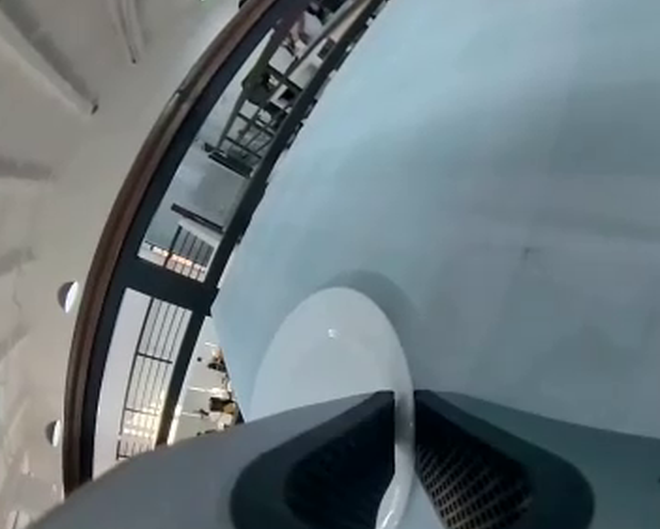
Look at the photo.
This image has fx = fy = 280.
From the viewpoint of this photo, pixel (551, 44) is 10.6 cm away.
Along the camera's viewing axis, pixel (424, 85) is 20.4 cm out.
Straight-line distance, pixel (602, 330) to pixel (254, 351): 27.0 cm.
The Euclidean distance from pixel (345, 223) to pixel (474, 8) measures 24.6 cm.
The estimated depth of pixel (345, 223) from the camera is 21.7 cm.
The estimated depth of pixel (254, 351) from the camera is 27.3 cm.
